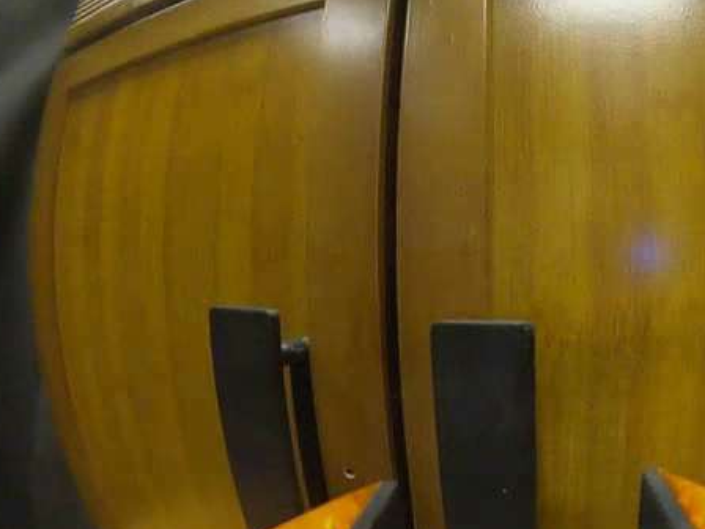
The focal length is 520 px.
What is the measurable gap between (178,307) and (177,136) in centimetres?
10.4

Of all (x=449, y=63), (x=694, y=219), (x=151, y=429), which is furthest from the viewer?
(x=151, y=429)

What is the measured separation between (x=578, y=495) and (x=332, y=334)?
13.3 cm

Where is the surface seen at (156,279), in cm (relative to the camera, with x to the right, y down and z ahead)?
(-11.3, 0.9, 27.5)

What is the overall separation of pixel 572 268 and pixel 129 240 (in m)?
0.24

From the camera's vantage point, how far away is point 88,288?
30.8 centimetres

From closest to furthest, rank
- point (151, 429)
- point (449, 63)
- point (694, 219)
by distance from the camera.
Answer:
1. point (694, 219)
2. point (449, 63)
3. point (151, 429)

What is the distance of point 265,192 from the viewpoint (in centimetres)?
23.9

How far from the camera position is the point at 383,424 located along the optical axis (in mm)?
216

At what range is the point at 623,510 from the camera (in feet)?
0.55

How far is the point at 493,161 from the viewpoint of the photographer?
0.622 ft

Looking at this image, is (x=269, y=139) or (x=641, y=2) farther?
(x=269, y=139)

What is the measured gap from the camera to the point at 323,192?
0.22 m

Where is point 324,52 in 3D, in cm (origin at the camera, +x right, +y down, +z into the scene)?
(-1.9, -11.1, 22.0)

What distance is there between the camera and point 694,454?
154 millimetres

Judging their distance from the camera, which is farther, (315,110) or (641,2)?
(315,110)

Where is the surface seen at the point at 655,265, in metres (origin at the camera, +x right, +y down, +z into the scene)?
(0.110, 0.000, 0.161)

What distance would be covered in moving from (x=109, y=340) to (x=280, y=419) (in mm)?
177

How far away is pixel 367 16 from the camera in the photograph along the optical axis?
210 millimetres

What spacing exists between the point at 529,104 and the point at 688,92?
64 millimetres

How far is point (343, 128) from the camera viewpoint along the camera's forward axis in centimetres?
21.7

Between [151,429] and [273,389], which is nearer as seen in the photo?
[273,389]

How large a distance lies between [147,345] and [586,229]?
24.7 centimetres
